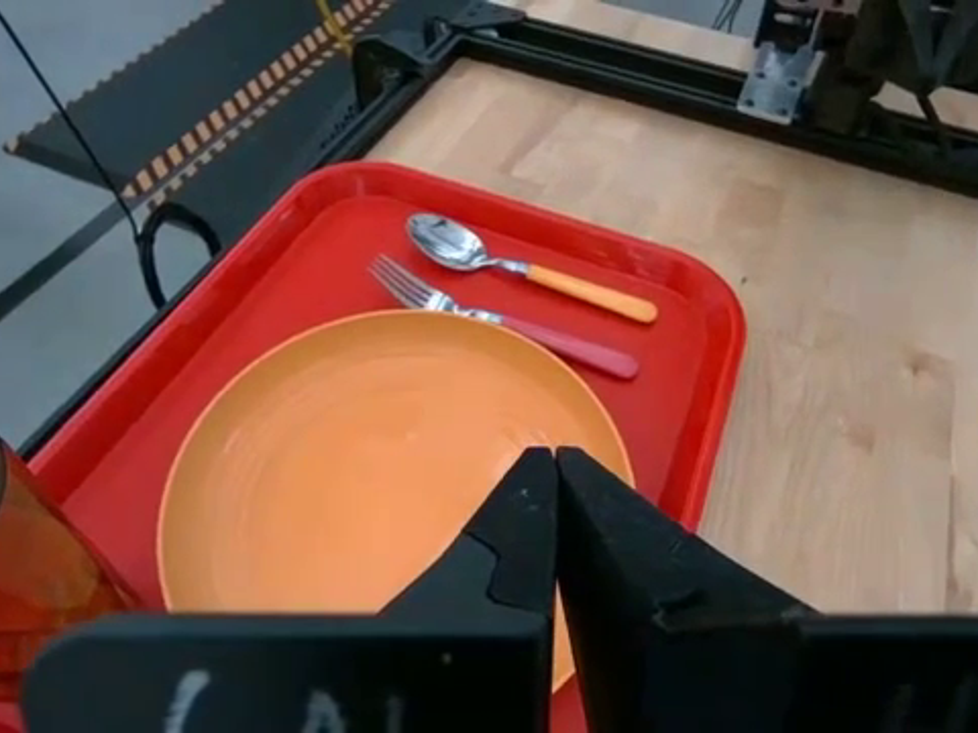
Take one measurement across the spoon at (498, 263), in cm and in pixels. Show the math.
True span ≈ 18.3 cm
Opposite edges: (408, 226), (638, 321)
Span in pixels = sqrt((638 - 408)^2 + (321 - 226)^2) = 249 px
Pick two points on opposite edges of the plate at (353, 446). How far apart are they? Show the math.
True span ≈ 24.2 cm
Opposite edges: (159, 563), (561, 360)
Span in pixels = sqrt((561 - 159)^2 + (563 - 360)^2) = 450 px
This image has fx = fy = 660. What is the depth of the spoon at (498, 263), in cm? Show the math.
Distance = focal length * true span / span in pixels = 660 * 18.3 / 249 = 48.5 cm
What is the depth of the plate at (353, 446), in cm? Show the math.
Distance = focal length * true span / span in pixels = 660 * 24.2 / 450 = 35.5 cm
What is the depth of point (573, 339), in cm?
45.2
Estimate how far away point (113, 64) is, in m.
2.127
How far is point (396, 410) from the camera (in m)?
0.406
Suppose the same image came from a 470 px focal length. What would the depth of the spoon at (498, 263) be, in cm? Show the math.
Distance = focal length * true span / span in pixels = 470 * 18.3 / 249 = 34.5 cm
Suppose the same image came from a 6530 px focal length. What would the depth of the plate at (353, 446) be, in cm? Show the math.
Distance = focal length * true span / span in pixels = 6530 * 24.2 / 450 = 351.2 cm
